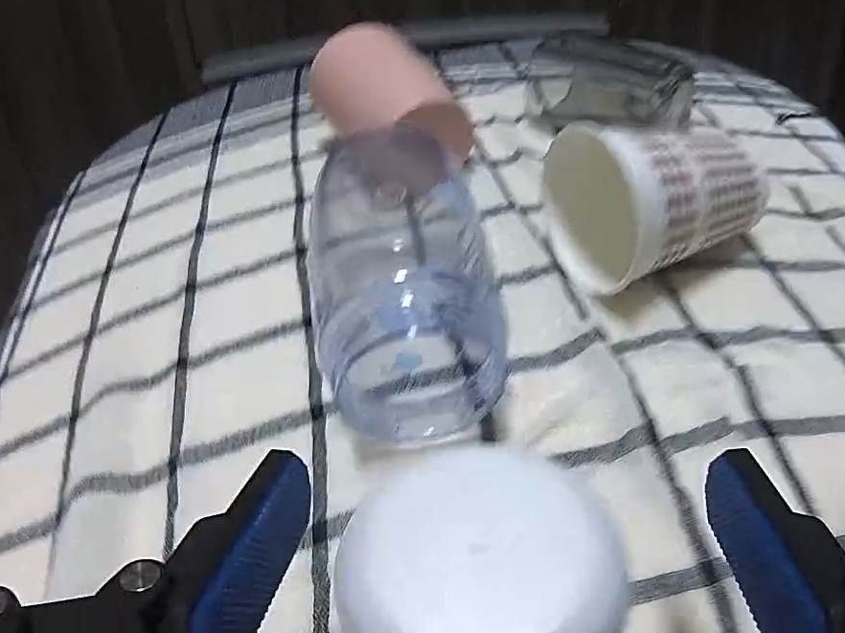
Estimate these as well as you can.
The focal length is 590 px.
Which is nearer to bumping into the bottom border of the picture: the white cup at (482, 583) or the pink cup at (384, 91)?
the white cup
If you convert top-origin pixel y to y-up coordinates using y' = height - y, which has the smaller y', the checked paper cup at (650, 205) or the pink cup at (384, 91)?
the checked paper cup
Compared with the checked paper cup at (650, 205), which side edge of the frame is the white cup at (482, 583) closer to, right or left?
left
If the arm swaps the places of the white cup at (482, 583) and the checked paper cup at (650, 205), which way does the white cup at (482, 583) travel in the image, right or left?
right
